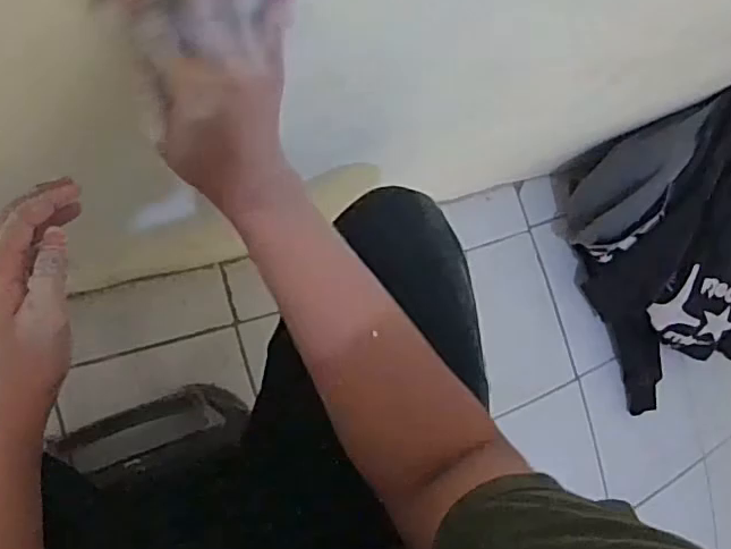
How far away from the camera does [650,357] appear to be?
1283 millimetres

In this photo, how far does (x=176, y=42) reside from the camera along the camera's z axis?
0.358m

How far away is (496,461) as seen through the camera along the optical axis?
439 mm

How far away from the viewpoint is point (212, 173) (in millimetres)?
409

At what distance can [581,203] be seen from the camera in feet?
4.024

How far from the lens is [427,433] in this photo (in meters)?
0.427

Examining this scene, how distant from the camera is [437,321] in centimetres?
64.0

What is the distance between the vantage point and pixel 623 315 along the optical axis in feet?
4.141
